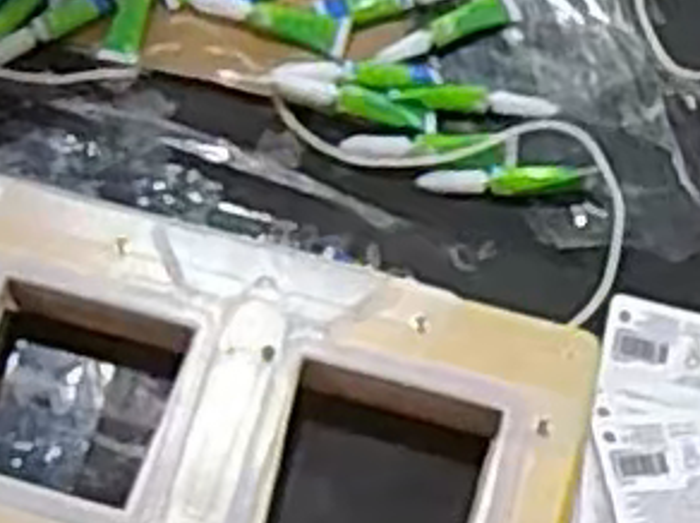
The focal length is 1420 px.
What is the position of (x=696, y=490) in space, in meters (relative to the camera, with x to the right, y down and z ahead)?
(0.144, 0.096, 0.612)

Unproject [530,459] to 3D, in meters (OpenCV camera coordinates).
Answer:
(0.074, 0.081, 0.595)

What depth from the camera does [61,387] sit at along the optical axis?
2.071 ft

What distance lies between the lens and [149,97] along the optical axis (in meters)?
0.70

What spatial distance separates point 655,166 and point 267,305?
21.5cm

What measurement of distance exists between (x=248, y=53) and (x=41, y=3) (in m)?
0.11

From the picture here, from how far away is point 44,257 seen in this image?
24.31 inches

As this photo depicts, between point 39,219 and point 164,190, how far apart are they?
74 mm

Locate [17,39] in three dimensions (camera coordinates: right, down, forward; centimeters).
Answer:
(-16.5, -11.1, 70.0)

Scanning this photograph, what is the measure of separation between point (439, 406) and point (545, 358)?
4.9 cm

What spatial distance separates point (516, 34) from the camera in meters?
0.73

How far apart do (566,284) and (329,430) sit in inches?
5.28

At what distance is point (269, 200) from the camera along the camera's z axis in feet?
2.25

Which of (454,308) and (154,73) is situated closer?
(454,308)

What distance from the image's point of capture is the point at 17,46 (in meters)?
0.70

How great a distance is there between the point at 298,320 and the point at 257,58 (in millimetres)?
157

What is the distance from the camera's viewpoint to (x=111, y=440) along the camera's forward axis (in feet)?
2.06

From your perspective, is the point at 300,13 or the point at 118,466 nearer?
the point at 118,466

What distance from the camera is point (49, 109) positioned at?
0.69m

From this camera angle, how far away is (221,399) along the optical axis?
0.59m
